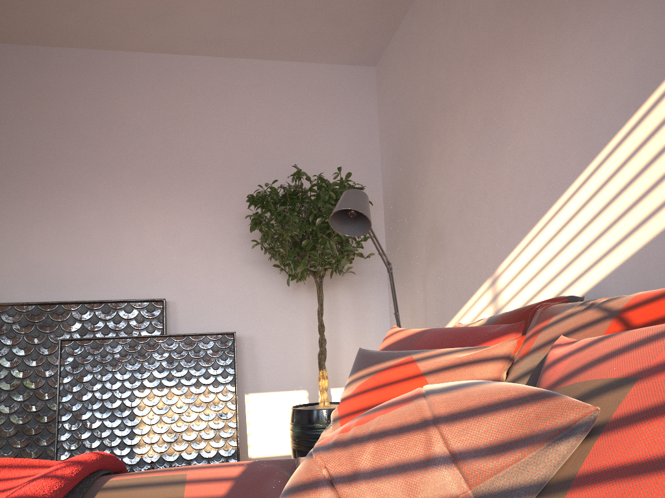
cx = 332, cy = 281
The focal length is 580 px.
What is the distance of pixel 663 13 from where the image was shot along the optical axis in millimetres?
1586

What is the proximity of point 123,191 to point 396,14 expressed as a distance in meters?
2.05

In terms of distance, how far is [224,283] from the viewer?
379 centimetres

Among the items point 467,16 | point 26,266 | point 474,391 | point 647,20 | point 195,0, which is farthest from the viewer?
point 26,266

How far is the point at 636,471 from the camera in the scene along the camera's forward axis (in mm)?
725

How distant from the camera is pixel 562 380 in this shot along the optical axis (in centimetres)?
108

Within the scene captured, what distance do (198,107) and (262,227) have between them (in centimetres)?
111

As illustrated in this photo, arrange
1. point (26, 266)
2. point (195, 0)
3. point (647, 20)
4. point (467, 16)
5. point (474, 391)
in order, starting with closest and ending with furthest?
1. point (474, 391)
2. point (647, 20)
3. point (467, 16)
4. point (195, 0)
5. point (26, 266)

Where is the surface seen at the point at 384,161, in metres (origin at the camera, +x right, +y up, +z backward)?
(0.37, 0.84, -4.04)

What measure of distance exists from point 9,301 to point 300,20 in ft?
8.13

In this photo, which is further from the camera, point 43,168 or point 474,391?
point 43,168

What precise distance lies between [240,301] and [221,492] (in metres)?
2.36

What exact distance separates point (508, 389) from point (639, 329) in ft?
0.91

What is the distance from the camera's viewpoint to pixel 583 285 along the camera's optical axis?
1.95 meters

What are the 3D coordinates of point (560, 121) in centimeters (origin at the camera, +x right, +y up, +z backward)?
(81, 57, -205)

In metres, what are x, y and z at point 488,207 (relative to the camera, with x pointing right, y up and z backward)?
(0.70, 0.33, -2.58)

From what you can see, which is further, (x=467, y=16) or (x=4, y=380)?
(x=4, y=380)

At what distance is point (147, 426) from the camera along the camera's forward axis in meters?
3.37

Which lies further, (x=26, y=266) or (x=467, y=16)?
(x=26, y=266)

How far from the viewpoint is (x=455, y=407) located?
95cm

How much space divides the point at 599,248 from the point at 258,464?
129 cm

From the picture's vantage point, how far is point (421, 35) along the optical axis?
10.9 feet

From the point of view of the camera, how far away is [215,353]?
11.6ft
